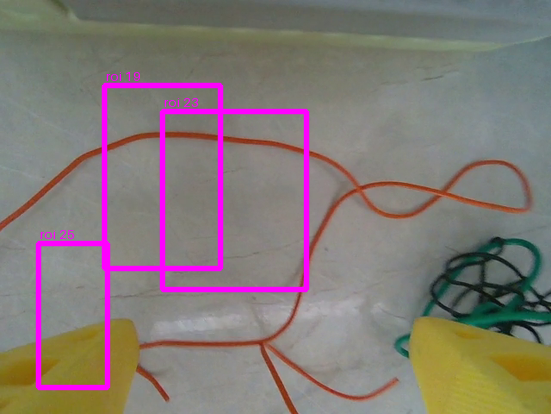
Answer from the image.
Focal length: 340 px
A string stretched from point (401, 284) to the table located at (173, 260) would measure 102 millimeters.
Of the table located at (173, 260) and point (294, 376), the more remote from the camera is point (294, 376).
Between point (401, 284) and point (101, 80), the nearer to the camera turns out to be point (101, 80).
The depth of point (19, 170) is 113 millimeters.
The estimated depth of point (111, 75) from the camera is 113 millimeters.
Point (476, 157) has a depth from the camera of 150 millimeters.
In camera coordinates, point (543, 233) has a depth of 167 millimeters.
